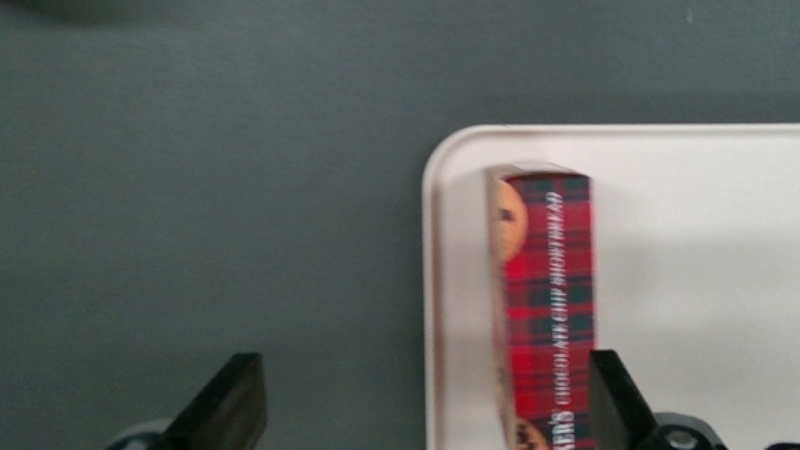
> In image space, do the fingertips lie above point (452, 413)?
Yes.
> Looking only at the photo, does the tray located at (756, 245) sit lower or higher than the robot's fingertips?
In the photo, the tray located at (756, 245) appears higher than the robot's fingertips.
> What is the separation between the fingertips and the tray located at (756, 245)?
My estimate: 23.3 centimeters.
